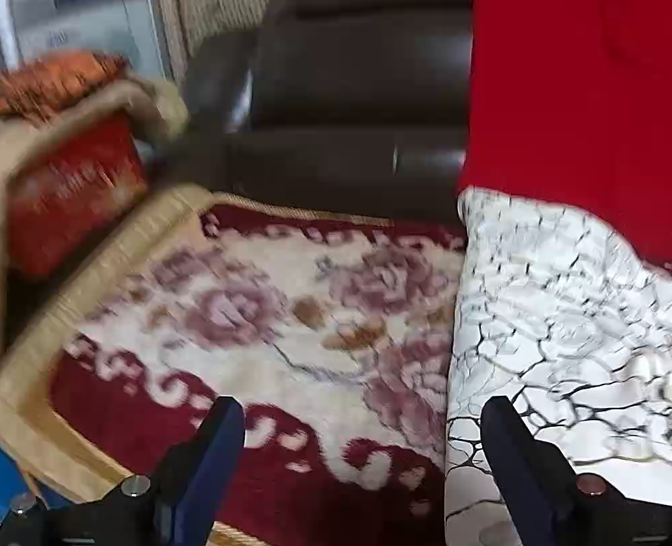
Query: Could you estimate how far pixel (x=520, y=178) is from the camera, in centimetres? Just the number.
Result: 54
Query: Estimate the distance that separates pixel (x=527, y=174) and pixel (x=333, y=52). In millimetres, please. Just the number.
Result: 424
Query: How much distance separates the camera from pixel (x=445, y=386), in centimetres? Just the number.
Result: 33
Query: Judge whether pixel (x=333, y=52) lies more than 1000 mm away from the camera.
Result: no
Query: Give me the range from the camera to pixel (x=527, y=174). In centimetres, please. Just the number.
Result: 54
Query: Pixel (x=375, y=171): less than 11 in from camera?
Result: no
